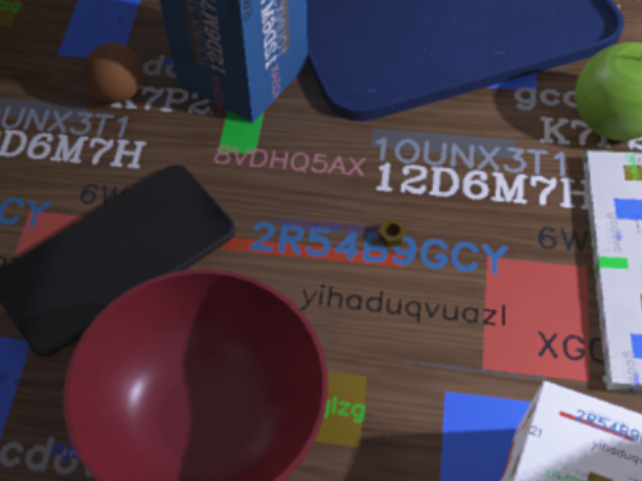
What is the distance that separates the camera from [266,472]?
47.0 cm

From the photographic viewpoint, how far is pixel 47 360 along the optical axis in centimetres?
52.7

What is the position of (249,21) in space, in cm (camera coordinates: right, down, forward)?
(-4.7, -13.9, 55.3)

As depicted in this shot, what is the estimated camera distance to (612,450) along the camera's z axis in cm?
42.5

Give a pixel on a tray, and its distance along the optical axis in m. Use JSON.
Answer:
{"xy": [447, 3], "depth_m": 0.688}

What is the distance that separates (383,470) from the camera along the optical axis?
1.609ft

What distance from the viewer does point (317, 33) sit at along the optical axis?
67.3 centimetres

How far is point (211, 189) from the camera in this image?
1.961 ft

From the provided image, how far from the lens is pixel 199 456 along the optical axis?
19.29 inches

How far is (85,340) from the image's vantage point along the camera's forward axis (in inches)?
18.59

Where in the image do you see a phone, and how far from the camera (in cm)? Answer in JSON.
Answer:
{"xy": [110, 257], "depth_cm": 55.8}

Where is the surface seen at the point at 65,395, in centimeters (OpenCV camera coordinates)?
(-13.9, 8.4, 45.4)
